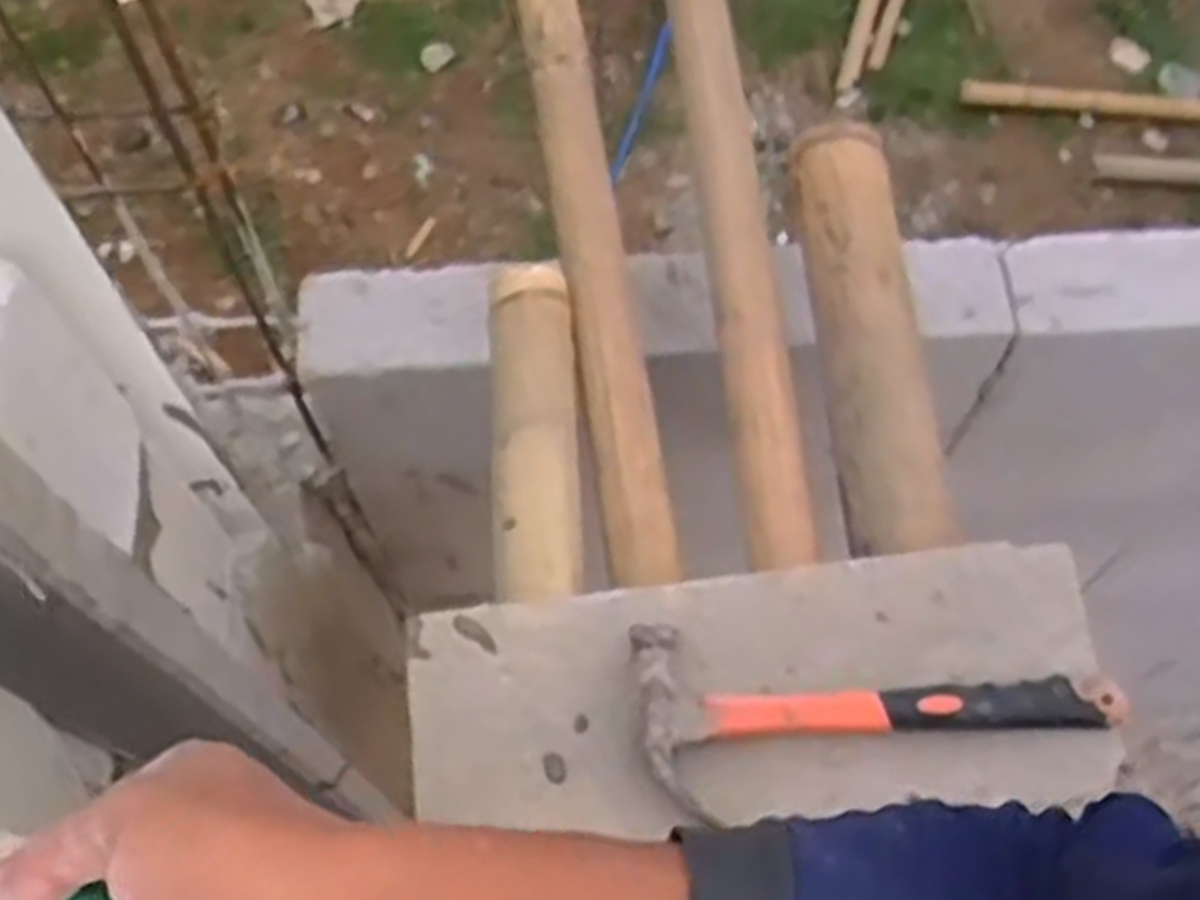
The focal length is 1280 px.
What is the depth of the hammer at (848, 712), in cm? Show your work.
Edges: (632, 655), (1125, 716)
Physical span parallel to the image plane ≈ 28.8 cm
Apparent span = √((1125 - 632)² + (716 - 655)²) = 497 px
Distance from the camera = focal length · physical span / apparent span = 1280 · 28.8 / 497 = 74.2 cm
